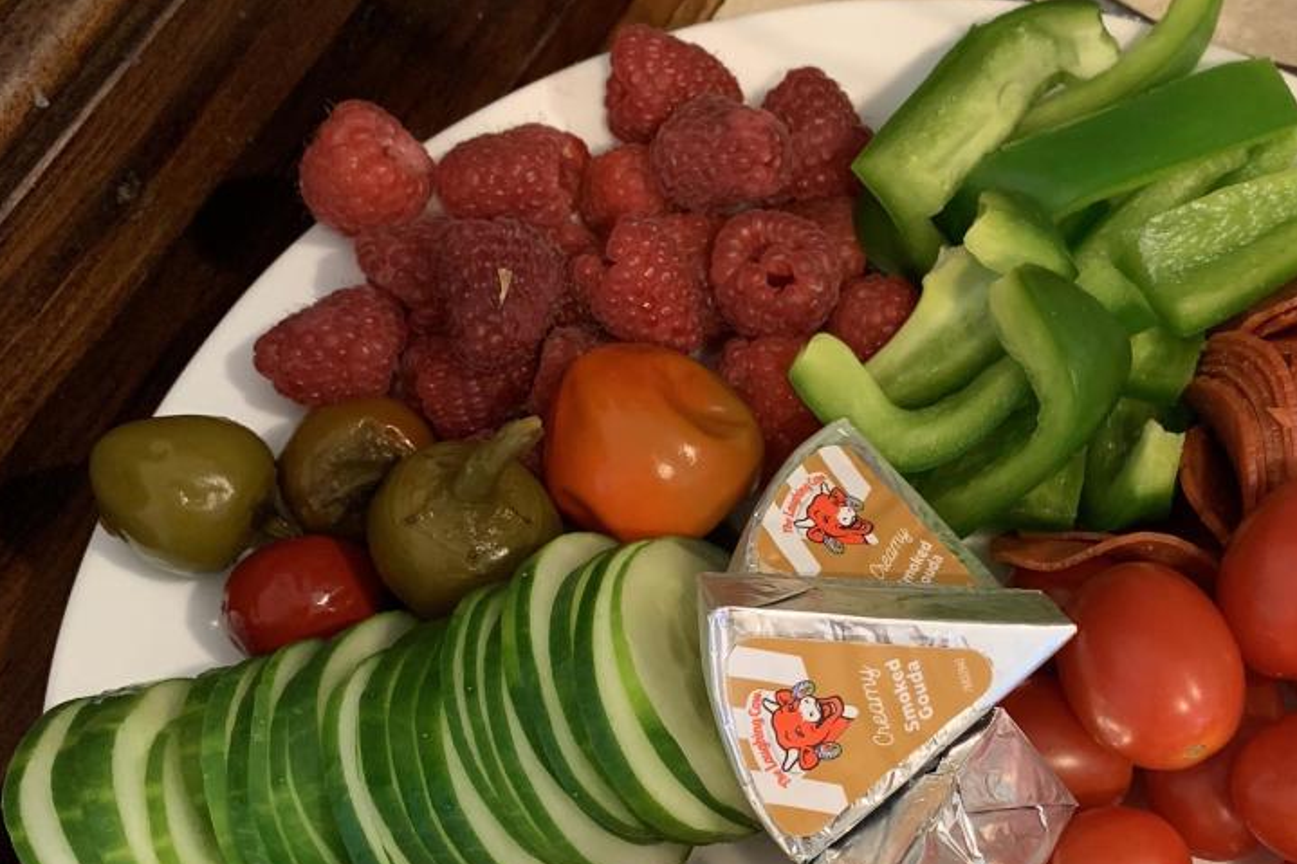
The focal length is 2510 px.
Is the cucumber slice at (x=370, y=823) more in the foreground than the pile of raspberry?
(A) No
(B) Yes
(B) Yes
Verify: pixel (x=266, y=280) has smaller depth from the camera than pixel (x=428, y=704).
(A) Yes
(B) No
(B) No
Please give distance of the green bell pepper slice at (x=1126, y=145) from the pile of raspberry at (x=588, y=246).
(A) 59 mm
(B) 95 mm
(B) 95 mm
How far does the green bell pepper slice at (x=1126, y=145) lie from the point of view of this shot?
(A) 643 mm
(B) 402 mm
(B) 402 mm
